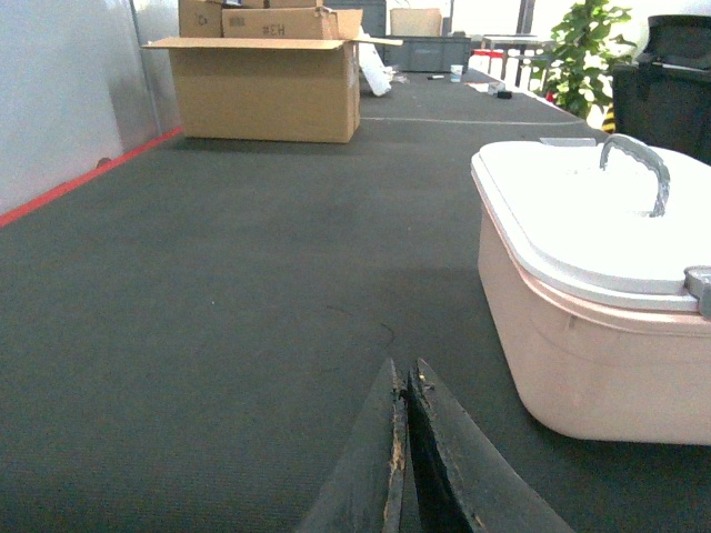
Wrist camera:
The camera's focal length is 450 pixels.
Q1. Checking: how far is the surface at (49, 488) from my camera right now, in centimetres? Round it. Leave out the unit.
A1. 32

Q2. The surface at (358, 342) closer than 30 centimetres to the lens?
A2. No.

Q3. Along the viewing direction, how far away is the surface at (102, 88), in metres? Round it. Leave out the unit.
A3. 0.99

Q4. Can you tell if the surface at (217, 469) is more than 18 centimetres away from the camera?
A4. Yes.

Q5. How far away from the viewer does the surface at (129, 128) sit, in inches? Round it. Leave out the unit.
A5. 43

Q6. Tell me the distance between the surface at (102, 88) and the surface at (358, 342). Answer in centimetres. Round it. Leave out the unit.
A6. 92

